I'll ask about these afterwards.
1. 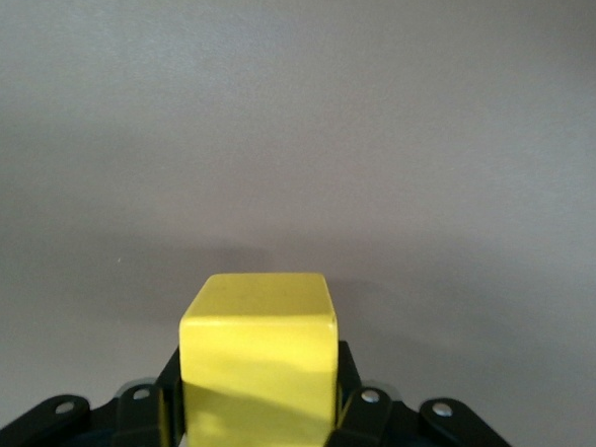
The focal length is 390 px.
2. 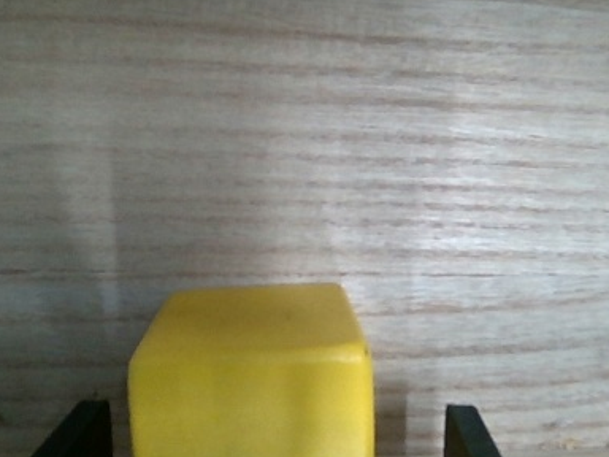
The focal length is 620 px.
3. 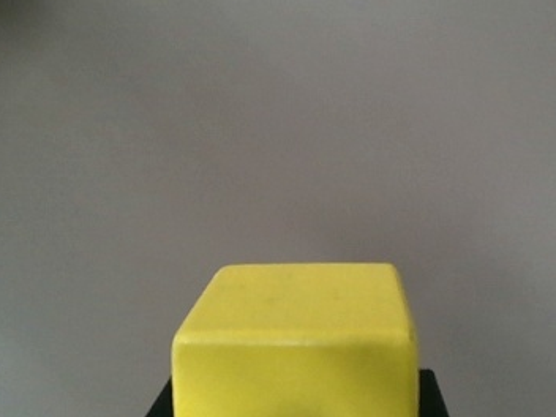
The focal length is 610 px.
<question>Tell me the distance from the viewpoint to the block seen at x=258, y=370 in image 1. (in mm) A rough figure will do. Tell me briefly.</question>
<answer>Looks like 122 millimetres.</answer>
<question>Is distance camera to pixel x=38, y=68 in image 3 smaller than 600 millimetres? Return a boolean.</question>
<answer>true</answer>
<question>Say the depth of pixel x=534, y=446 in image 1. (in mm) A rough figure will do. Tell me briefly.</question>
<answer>234 millimetres.</answer>
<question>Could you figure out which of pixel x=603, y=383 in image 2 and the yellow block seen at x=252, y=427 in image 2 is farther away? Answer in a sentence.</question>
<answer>Pixel x=603, y=383 in image 2 is the more distant one.</answer>
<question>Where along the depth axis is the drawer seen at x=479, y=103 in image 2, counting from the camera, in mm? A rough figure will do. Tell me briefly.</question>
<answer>Roughly 166 millimetres from the viewpoint.</answer>
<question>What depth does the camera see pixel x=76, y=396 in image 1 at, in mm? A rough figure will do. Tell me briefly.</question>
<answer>111 millimetres or so.</answer>
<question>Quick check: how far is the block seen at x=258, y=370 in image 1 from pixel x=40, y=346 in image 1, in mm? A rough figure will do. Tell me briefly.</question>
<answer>Looks like 175 millimetres.</answer>
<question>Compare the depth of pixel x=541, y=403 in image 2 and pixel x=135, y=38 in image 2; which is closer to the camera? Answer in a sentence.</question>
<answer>It looks like pixel x=135, y=38 in image 2 is nearer.</answer>
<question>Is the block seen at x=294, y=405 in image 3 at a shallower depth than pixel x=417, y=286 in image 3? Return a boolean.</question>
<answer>true</answer>
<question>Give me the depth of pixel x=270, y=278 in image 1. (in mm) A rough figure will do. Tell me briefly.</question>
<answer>About 164 millimetres.</answer>
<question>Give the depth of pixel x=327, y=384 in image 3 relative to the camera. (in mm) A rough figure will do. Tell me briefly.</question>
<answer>Depth: 123 millimetres.</answer>
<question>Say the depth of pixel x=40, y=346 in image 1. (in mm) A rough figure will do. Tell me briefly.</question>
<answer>Estimated at 226 millimetres.</answer>
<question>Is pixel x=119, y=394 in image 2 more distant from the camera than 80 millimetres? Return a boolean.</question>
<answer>true</answer>
